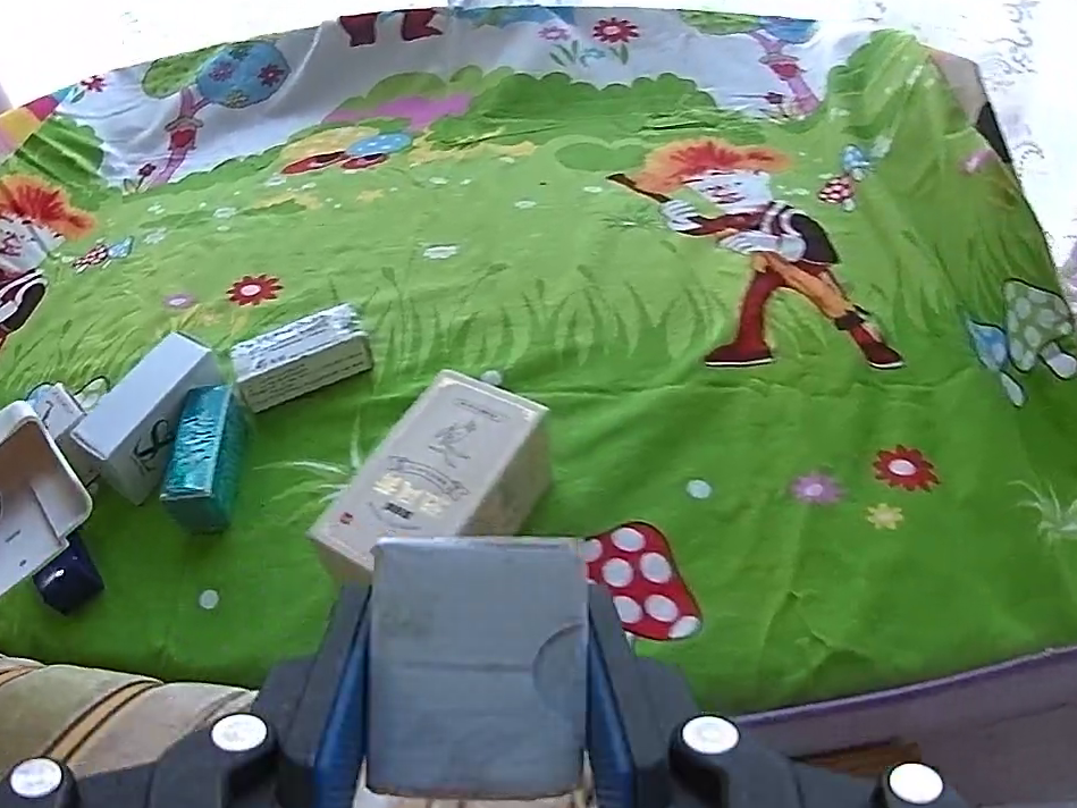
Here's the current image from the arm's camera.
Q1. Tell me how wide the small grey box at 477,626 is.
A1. 3 cm

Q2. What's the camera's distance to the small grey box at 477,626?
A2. 10 cm

